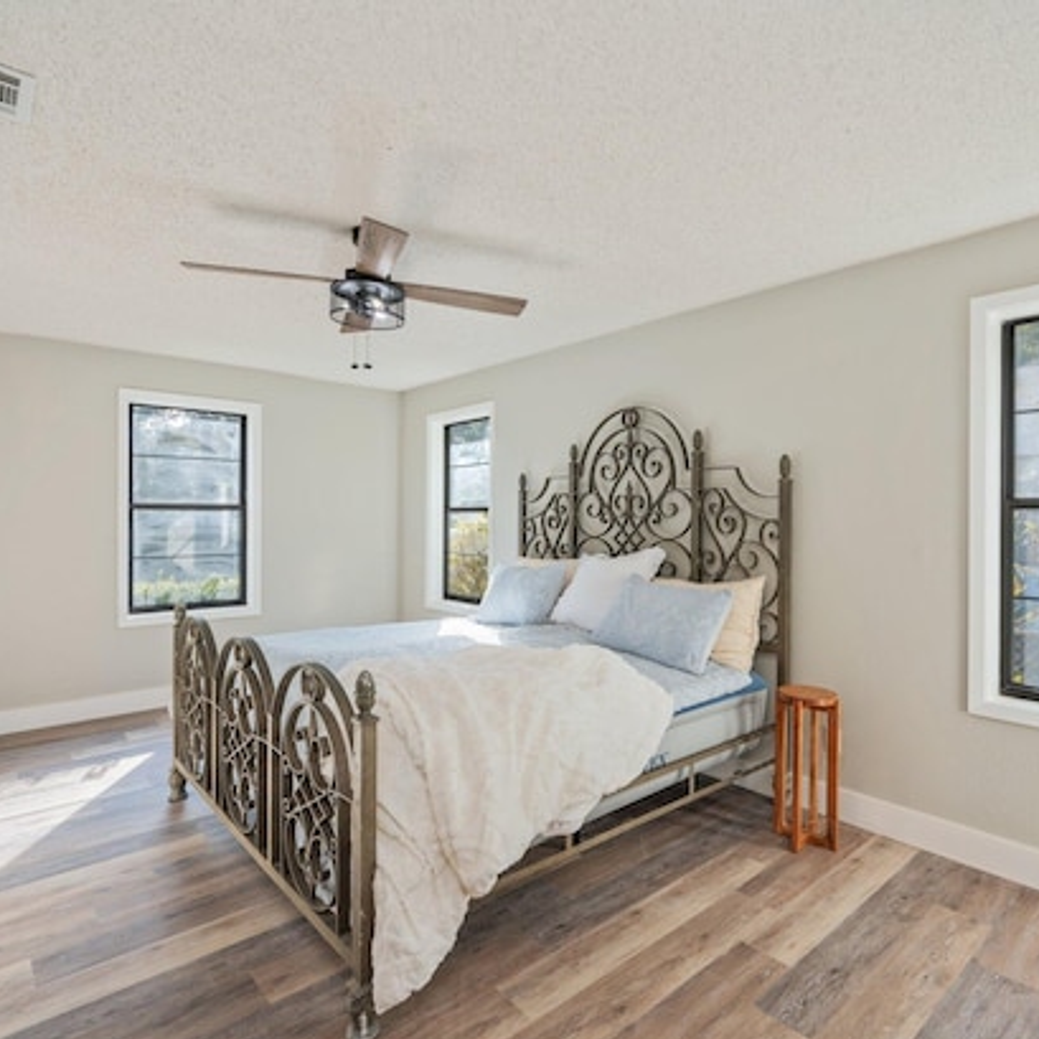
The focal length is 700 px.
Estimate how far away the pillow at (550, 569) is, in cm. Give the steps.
Opposite edges: (511, 564), (578, 565)
Real size ≈ 42.0 cm
Size in the image = √((578 − 511)² + (565 − 564)²) = 67 px
Distance = focal length × real size ÷ size in the image = 700 × 42.0 ÷ 67 = 438.8 cm
